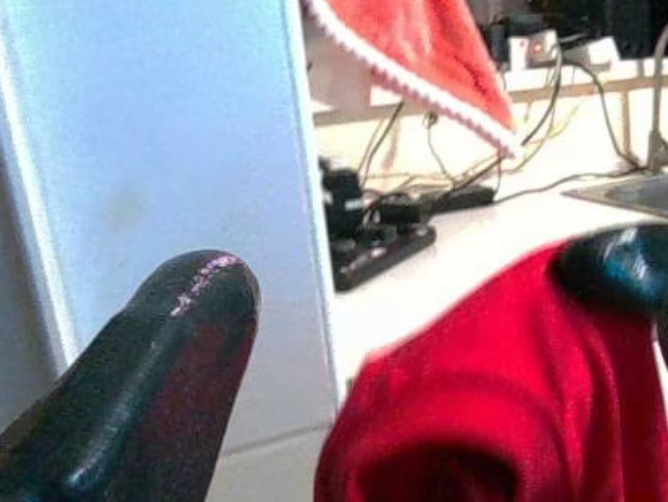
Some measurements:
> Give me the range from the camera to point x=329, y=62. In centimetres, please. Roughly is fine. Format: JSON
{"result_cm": 43}
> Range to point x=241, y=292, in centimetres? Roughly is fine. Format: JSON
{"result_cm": 10}
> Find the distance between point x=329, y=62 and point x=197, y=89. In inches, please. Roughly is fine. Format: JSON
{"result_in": 5}
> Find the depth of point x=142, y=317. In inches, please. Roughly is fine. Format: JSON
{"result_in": 3}
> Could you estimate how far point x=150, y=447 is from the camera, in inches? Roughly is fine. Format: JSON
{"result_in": 3}
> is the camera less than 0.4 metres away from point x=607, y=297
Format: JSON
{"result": true}
